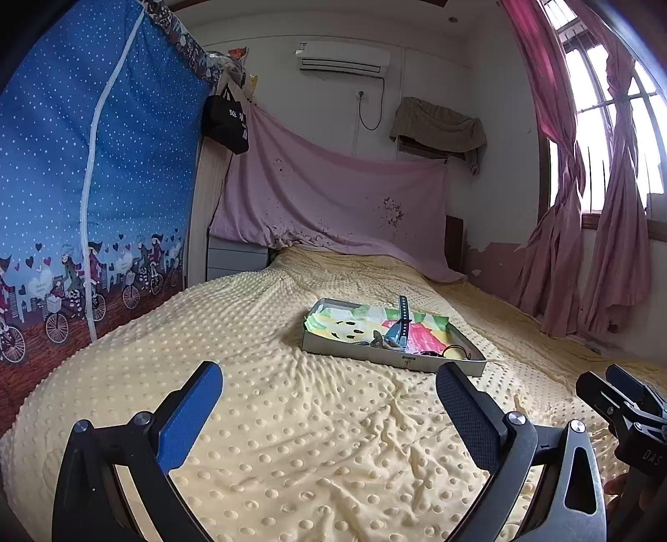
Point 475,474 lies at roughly 18.2cm from the camera.
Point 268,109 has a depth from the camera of 170.3cm.
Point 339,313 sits 62.6cm from the camera.
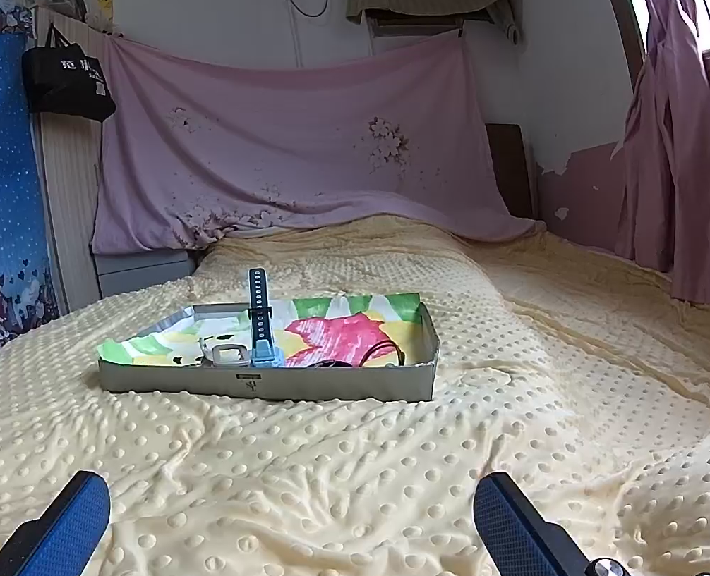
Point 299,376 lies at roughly 36.2cm from the camera.
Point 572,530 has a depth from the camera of 20.2cm.
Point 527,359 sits 44.0cm from the camera.
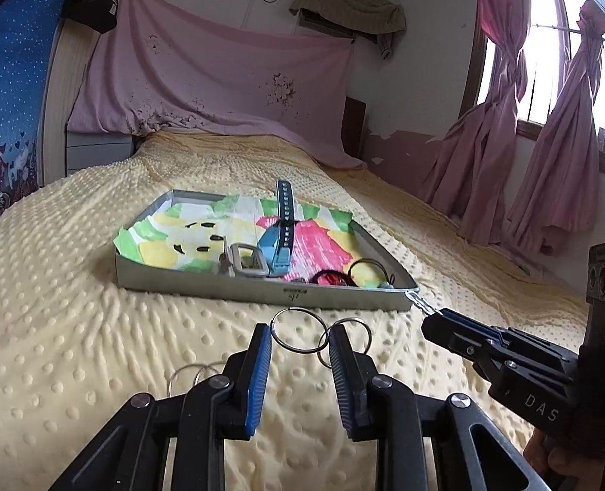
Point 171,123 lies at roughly 111.0cm from the camera.
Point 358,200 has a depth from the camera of 102.7cm.
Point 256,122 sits 127.3cm from the camera.
